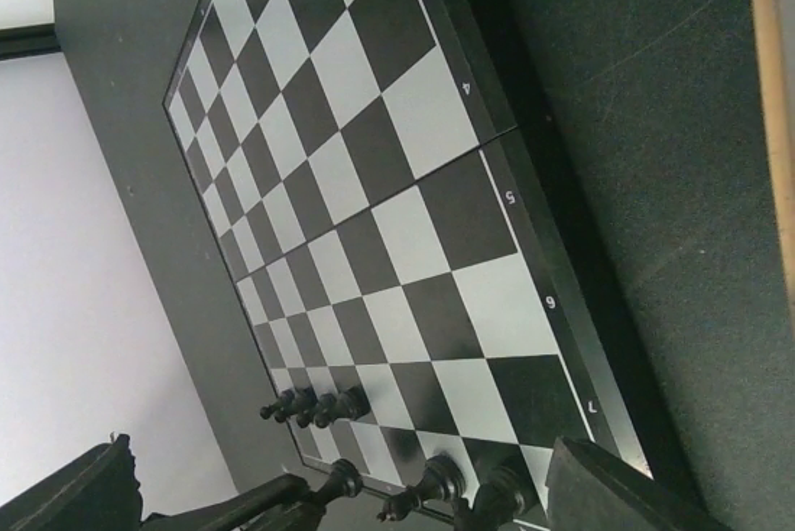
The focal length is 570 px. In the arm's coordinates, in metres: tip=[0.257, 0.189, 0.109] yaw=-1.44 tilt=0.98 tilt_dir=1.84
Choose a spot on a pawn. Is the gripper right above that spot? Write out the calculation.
Pawn: at (443, 478)
Spot straight below the gripper: (674, 279)
Offset right in the image ~ -0.046 m
Offset up in the image ~ -0.112 m
Image right, in the arm's axes = (cos(yaw), sin(yaw)) = (cos(-1.44), sin(-1.44)) = (0.130, -0.991)
Image up, in the arm's axes = (-sin(yaw), cos(yaw)) = (0.991, 0.130)
Move = offset right * image right + offset up * image up = -0.046 * (0.130, -0.991) + (-0.112) * (0.991, 0.130) = (-0.117, 0.031) m
New position = tip + move = (0.257, 0.189) + (-0.117, 0.031) = (0.140, 0.220) m
Distance to move = sqrt((-0.117)**2 + 0.031**2) = 0.121 m
Lined up (within 0.02 m)? 0.121 >= 0.02, so no
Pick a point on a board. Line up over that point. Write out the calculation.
Board: at (353, 141)
Spot straight below the gripper: (674, 279)
Offset right in the image ~ -0.116 m
Offset up in the image ~ 0.006 m
Image right, in the arm's axes = (cos(yaw), sin(yaw)) = (cos(-1.44), sin(-1.44)) = (0.130, -0.991)
Image up, in the arm's axes = (-sin(yaw), cos(yaw)) = (0.991, 0.130)
Move = offset right * image right + offset up * image up = -0.116 * (0.130, -0.991) + 0.006 * (0.991, 0.130) = (-0.009, 0.116) m
New position = tip + move = (0.257, 0.189) + (-0.009, 0.116) = (0.248, 0.305) m
Distance to move = sqrt((-0.009)**2 + 0.116**2) = 0.116 m
Lined up before the move (within 0.02 m)? 0.116 >= 0.02, so no
